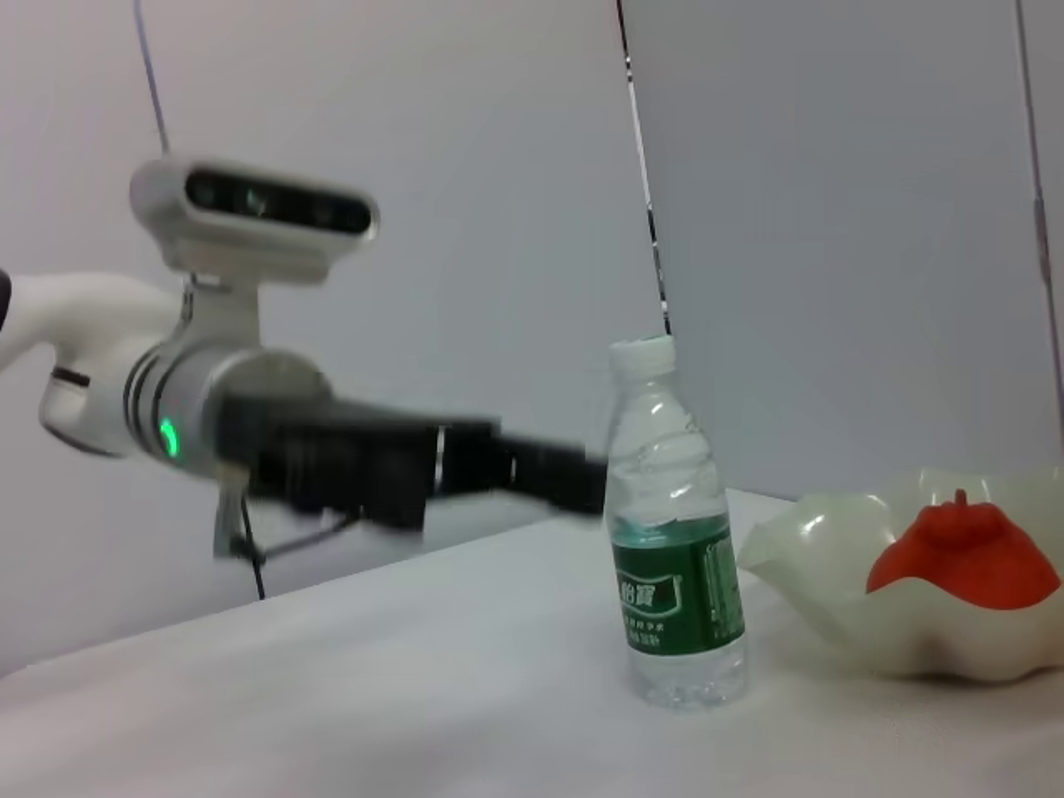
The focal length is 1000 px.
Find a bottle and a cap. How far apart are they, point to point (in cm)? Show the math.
Bottle: pixel (667, 506), depth ~ 47.1 cm
Cap: pixel (649, 358), depth ~ 47.4 cm
Difference in the image plane ~ 7.0 cm
Depth difference = 47.4 - 47.1 = 0.3 cm
Distance = sqrt(difference in the image plane**2 + depth difference**2) = sqrt(7.0**2 + 0.3**2) = 7.0 cm
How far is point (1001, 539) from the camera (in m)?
0.476
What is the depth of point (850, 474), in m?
0.758
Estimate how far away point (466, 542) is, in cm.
88.9
